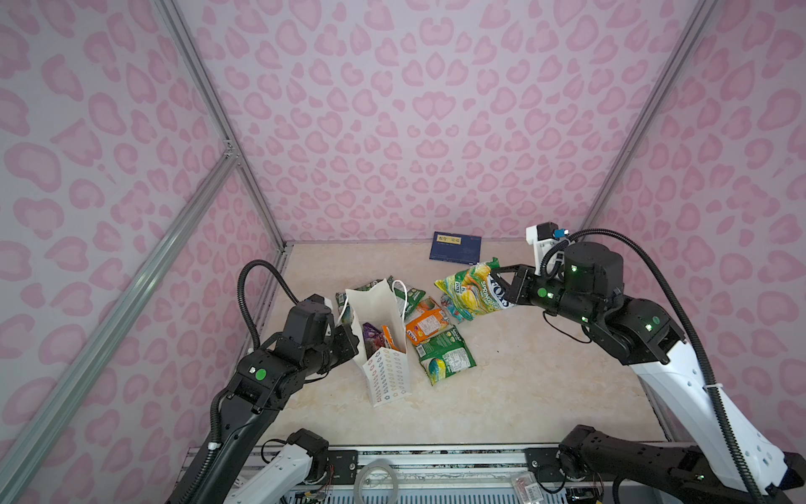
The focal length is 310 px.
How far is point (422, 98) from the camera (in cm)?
87.3
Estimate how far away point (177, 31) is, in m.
0.71
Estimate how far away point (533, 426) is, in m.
0.81
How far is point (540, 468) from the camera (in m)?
0.74
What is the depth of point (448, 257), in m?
1.18
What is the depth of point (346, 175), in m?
1.04
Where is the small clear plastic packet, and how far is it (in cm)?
(526, 487), 69.9 cm
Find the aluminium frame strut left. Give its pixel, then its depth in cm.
(226, 158), 90.2 cm
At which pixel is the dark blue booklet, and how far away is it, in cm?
(457, 248), 120.6 cm
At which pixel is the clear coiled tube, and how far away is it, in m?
(385, 465), 0.708 m
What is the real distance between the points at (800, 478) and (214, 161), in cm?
125.4
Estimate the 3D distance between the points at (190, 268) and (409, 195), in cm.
68.3
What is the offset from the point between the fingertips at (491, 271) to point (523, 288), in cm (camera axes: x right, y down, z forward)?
2.7, 2.8, -10.2
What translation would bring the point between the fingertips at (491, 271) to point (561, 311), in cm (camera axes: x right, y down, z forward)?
7.8, 6.2, -13.0
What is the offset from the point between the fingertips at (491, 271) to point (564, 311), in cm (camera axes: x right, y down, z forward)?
8.0, 6.0, -13.4
